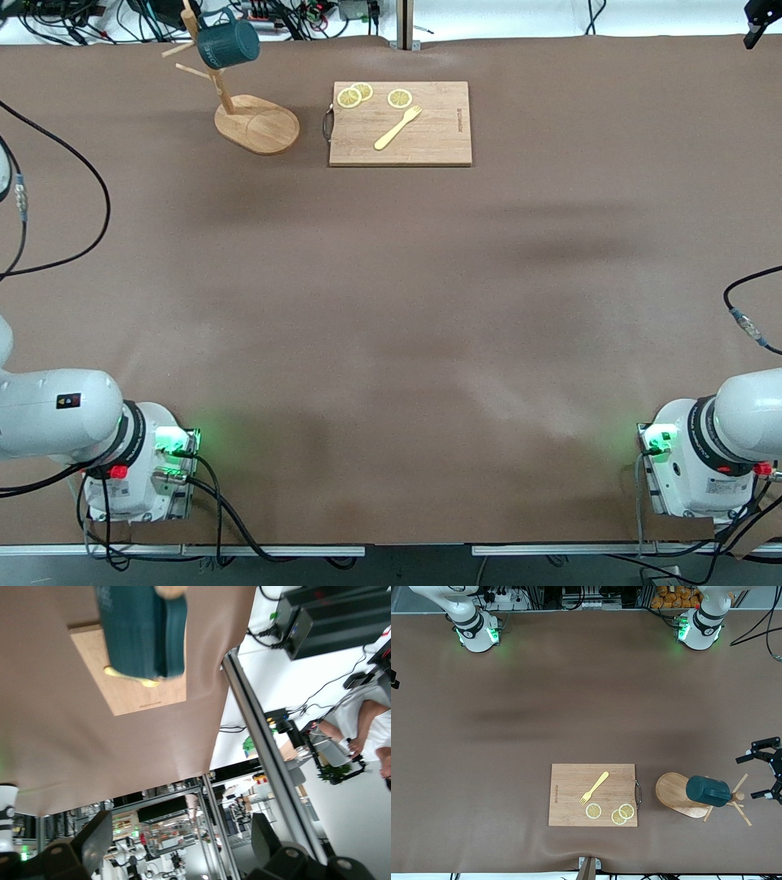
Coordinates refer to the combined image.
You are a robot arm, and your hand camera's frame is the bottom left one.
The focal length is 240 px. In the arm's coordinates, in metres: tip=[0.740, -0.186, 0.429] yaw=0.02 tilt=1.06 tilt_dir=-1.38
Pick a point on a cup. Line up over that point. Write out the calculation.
Cup: at (141, 629)
Where the gripper would land: (140, 666)
Offset right in the picture: about 0.010 m
Offset up in the picture: about 0.037 m
Picture right, in the arm's axes = (cos(yaw), sin(yaw)) = (cos(0.02), sin(0.02)) = (1.000, 0.020)
Picture up, in the arm's axes = (-sin(yaw), cos(yaw)) = (-0.020, 1.000)
Move = offset right * picture right + offset up * picture up = 0.010 * (1.000, 0.020) + 0.037 * (-0.020, 1.000) = (0.009, 0.037) m
Target = tip + move = (0.740, -0.186) + (0.009, 0.037) = (0.749, -0.149) m
Length of the move = sqrt(0.009^2 + 0.037^2) = 0.038 m
Already lined up (within 0.02 m)? 0.038 >= 0.02, so no
